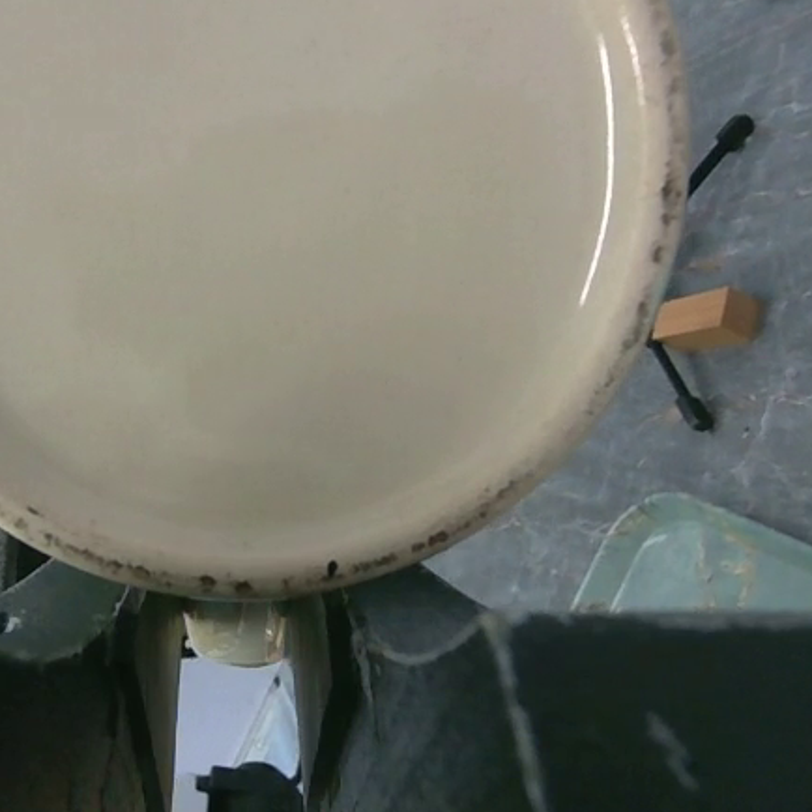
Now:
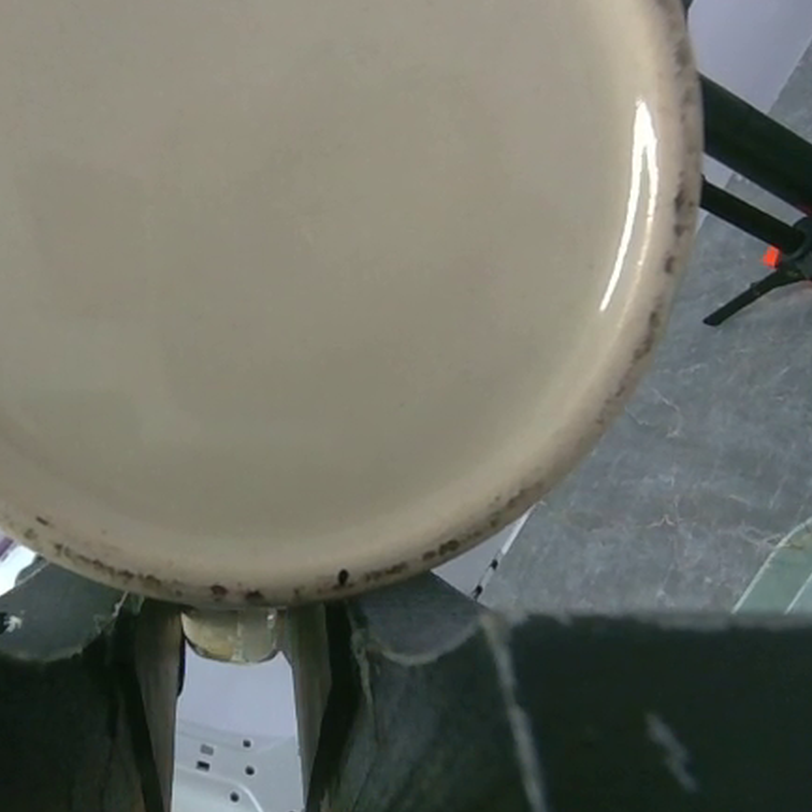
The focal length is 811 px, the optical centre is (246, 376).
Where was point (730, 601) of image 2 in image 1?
[573, 587]
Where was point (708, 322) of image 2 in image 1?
hidden
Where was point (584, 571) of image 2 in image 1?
[446, 577]
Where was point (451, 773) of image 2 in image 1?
on the gripper
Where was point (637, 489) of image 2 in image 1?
hidden
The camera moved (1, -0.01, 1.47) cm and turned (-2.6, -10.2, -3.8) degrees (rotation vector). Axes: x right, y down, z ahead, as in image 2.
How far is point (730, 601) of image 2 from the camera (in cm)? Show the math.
Same point in image 1: (573, 587)
Lens distortion: small
Without the rotation = (573, 587) rotated by (2.6, 10.2, 3.8) degrees = (735, 594)
Shift in y = 594 - 601 = -7 px, too small to triangulate
Estimated depth ≈ 45.3 cm
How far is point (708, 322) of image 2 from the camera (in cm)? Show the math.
Same point in image 1: hidden, so can't triangulate
Estimated depth ≈ 57.4 cm
